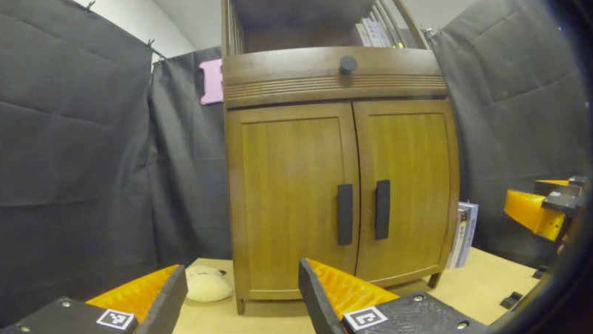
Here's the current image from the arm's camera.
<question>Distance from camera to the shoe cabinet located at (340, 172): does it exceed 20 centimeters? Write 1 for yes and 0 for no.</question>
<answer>1</answer>
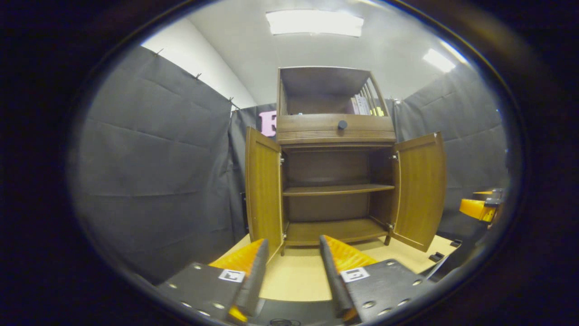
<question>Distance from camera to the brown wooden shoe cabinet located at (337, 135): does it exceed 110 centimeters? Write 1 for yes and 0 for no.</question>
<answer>0</answer>
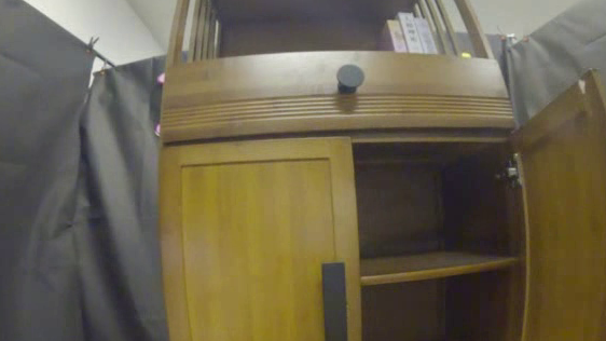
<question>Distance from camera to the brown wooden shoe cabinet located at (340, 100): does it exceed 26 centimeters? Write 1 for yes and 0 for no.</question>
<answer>1</answer>
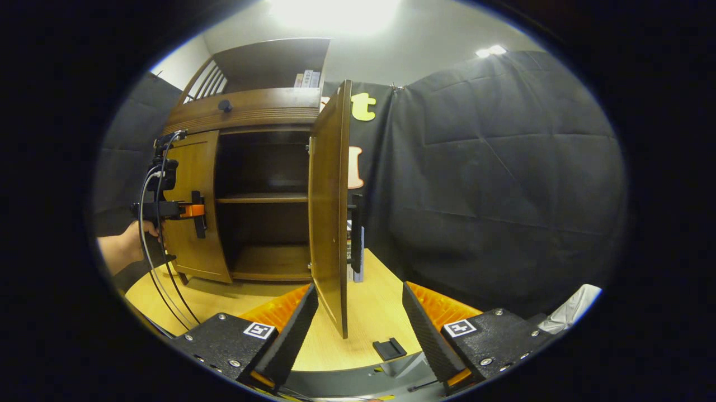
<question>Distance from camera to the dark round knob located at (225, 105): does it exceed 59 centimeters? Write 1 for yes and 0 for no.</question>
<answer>0</answer>
